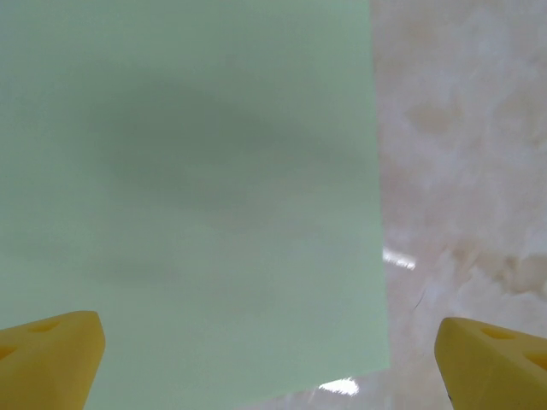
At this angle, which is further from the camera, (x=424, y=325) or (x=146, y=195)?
(x=424, y=325)

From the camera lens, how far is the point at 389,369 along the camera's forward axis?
0.18m

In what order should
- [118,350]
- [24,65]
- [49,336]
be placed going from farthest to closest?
[118,350]
[24,65]
[49,336]

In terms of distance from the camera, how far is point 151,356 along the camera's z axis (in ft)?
0.50

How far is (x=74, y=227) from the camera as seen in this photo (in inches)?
5.46

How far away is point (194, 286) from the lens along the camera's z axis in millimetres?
153

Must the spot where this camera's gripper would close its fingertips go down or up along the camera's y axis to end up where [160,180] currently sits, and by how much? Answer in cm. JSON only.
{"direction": "up", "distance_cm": 4.6}

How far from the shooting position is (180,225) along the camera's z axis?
148mm

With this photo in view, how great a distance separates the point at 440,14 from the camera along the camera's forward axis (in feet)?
0.54

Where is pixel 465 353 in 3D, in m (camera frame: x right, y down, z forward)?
(0.048, 0.035, 0.081)

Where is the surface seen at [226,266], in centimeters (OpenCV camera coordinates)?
(-1.9, 2.7, 15.5)

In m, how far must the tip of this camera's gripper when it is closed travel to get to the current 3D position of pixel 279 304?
0.07

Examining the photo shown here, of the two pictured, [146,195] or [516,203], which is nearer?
[146,195]

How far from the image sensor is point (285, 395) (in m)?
0.17

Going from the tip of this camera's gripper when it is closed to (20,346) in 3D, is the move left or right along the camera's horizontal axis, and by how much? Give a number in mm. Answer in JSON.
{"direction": "left", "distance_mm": 52}

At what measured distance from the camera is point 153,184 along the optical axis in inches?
5.66

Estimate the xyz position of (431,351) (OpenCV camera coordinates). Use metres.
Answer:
(0.092, 0.081, 0.187)

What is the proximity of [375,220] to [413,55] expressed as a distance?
0.274 feet

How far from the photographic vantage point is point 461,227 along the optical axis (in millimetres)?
183

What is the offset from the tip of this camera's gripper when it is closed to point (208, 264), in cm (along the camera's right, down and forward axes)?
(-2.8, -0.9, 5.9)

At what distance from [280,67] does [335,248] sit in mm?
89

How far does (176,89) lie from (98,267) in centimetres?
8.3

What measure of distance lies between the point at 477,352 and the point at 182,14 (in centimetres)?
15.4

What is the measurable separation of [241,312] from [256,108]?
0.09 m

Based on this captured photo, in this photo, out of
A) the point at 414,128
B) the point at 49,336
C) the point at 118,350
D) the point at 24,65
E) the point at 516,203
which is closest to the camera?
the point at 49,336
